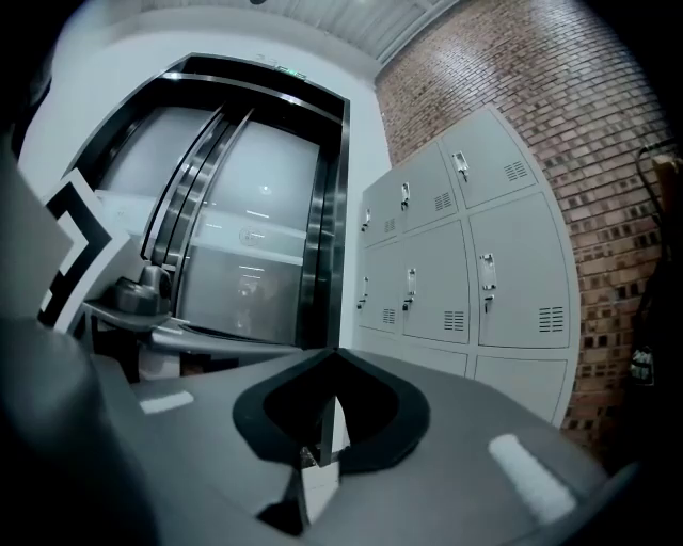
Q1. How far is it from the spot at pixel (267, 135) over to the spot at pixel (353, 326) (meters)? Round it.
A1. 1.57 meters

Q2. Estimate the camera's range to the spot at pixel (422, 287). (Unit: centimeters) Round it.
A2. 58 centimeters

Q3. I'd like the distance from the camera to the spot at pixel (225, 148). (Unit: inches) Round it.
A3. 33 inches

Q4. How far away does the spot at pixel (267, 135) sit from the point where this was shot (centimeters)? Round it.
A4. 101 centimeters

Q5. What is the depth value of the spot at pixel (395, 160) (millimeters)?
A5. 1392 millimeters

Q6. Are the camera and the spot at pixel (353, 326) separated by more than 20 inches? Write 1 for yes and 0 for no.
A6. 1

